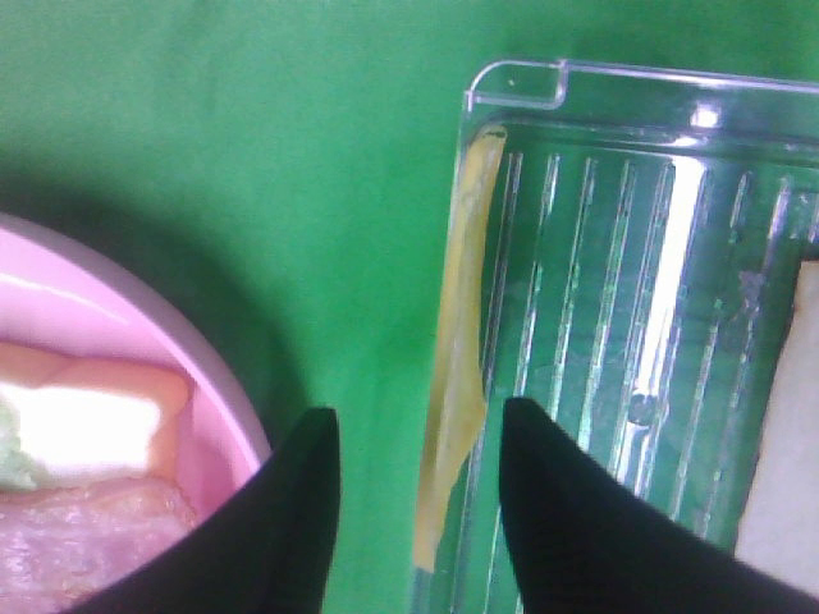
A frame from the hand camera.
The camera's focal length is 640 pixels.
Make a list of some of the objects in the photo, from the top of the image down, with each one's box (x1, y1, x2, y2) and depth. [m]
- clear plastic tray: [412, 60, 819, 614]; 0.195 m
- pink bowl: [0, 214, 270, 518]; 0.208 m
- beige food piece: [735, 262, 819, 596]; 0.186 m
- white bread slice: [0, 342, 191, 486]; 0.190 m
- pink meat slice: [0, 477, 196, 614]; 0.191 m

